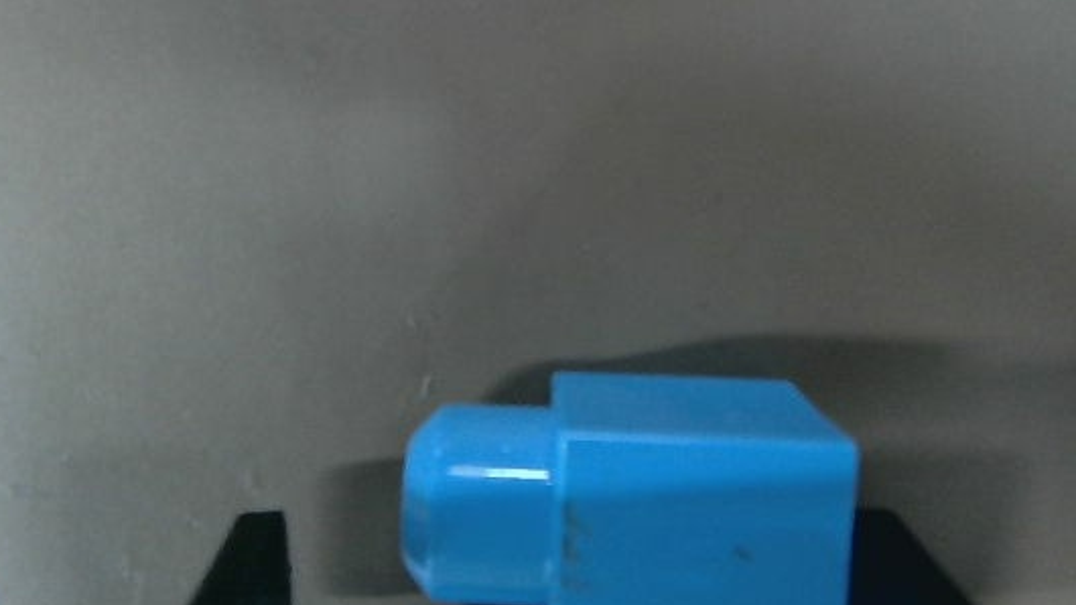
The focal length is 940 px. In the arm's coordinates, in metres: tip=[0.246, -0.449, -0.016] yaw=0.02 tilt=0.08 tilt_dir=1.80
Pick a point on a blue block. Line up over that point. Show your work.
Blue block: pixel (664, 512)
Going straight down, the gripper lands at: (573, 534)
Gap right in the picture ≈ 0.009 m
Gap up in the picture ≈ 0.018 m
Picture right, in the arm's axes = (cos(yaw), sin(yaw)) = (cos(0.02), sin(0.02)) = (1.000, 0.020)
Picture up, in the arm's axes = (-sin(yaw), cos(yaw)) = (-0.020, 1.000)
Move = gap right × picture right + gap up × picture up = 0.009 × (1.000, 0.020) + 0.018 × (-0.020, 1.000) = (0.009, 0.018) m
New position = tip + move = (0.246, -0.449) + (0.009, 0.018) = (0.255, -0.431) m
Length of the move = √(0.009² + 0.018²) = 0.02012 m
Lined up before the move (within 0.02 m)? 0.02012 ≥ 0.02, so no
